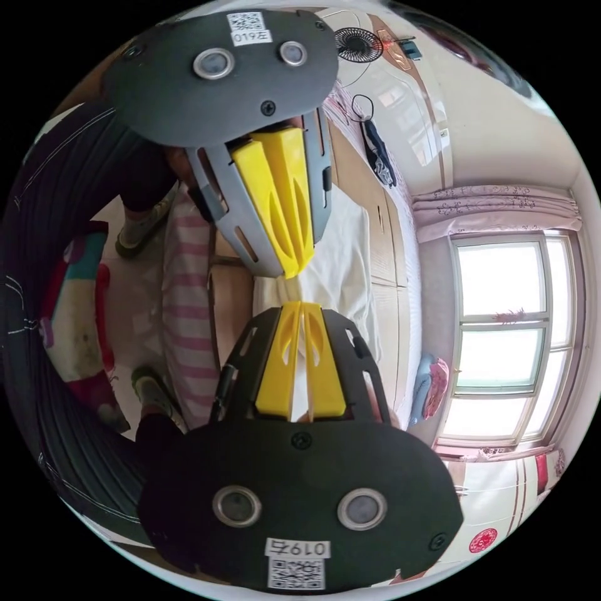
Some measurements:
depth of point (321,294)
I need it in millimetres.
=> 339 millimetres
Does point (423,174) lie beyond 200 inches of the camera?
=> nope
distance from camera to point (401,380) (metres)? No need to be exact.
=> 1.15 metres
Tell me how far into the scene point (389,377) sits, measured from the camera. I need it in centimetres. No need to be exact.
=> 86 centimetres
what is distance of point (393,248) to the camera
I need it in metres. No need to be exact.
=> 0.97 metres
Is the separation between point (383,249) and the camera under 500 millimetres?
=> nope
